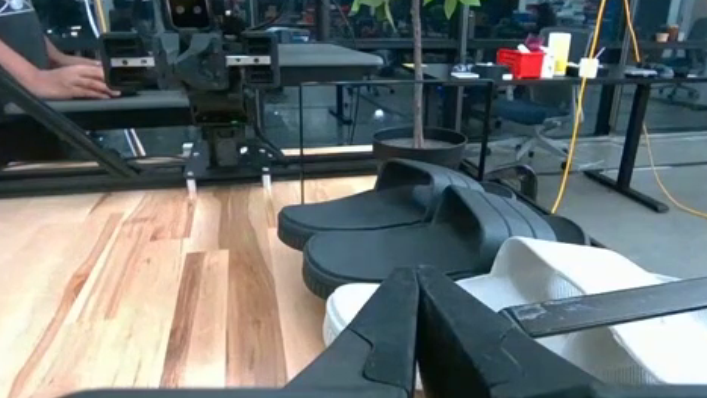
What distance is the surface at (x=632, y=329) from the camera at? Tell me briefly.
Depth: 9in.
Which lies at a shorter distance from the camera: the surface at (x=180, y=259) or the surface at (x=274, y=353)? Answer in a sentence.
I'd say the surface at (x=274, y=353).
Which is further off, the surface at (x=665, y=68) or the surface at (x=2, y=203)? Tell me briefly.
Farther: the surface at (x=665, y=68)
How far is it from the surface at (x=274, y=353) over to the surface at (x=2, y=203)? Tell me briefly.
~20in
